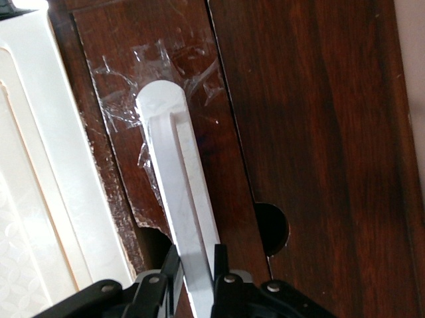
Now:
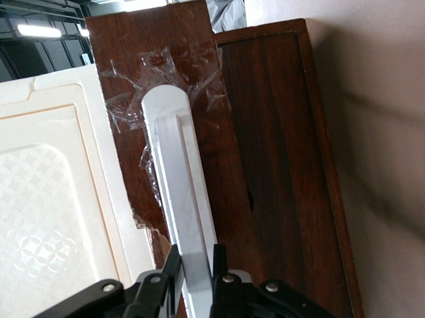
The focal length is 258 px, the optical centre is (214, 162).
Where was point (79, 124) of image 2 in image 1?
[13, 114]
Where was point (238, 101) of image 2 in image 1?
[266, 71]
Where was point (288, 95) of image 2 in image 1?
[348, 58]
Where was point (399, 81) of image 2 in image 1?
out of view
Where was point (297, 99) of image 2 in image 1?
[362, 64]
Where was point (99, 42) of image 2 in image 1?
moved
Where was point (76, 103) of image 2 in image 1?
[4, 80]
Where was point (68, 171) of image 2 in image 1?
[3, 188]
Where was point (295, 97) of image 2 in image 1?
[360, 61]
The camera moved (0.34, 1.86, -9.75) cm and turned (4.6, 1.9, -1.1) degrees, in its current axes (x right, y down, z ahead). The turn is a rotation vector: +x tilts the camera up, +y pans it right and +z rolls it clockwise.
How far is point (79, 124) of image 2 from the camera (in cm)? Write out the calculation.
Same point in image 1: (13, 114)
Lens distortion: small
Without the rotation = (13, 114) rotated by (-4.6, -1.9, 1.1) degrees = (2, 130)
Parallax in x = 2 − 79 = -77 px
Pixels from centre = 2 − 214 = -212 px
Depth = (focal length × move right − pixels from centre × move ahead) / parallax = (258 × 0.34 − (-212) × (-9.75)) / (-77) = (87.72 − 2067) / (-77) = -1979.28 / (-77) = 25.7 cm
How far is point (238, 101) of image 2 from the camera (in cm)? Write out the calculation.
Same point in image 1: (266, 71)
Lens distortion: small
Without the rotation = (266, 71) rotated by (-4.6, -1.9, 1.1) degrees = (257, 95)
Parallax in x = 257 − 238 = 19 px
Pixels from centre = 257 − 214 = 43 px
Depth = (focal length × move right − pixels from centre × move ahead) / parallax = (258 × 0.34 − 43 × (-9.75)) / 19 = (87.72 − (-419.25)) / 19 = 506.97 / 19 = 26.7 cm
